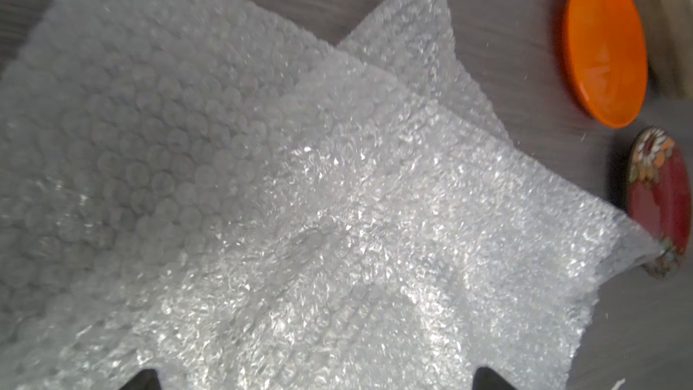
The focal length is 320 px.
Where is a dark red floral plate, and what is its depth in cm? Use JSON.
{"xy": [658, 192], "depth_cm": 36.1}
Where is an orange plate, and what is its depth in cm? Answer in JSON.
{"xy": [604, 35], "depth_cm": 32.8}
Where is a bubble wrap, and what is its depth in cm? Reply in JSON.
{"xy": [229, 208], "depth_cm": 16.4}
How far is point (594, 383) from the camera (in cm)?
31.6
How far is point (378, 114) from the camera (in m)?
0.19
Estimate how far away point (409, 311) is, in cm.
20.1
